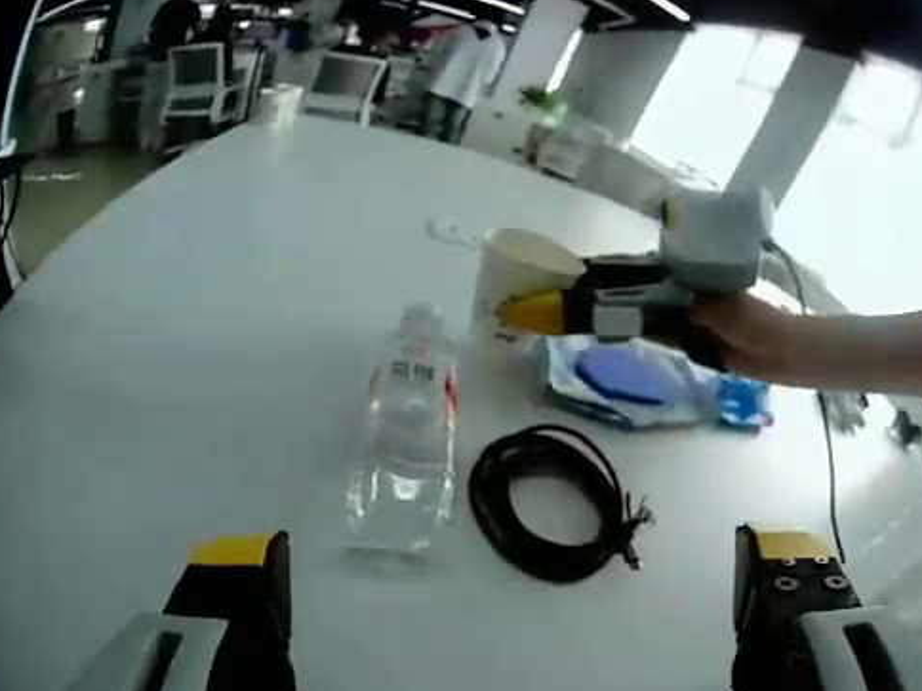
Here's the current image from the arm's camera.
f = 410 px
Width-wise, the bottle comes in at 0.045 m.
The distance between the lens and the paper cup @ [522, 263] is 0.264 m.
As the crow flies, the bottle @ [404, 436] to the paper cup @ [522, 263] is 0.139 m.
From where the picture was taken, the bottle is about 0.193 m away.
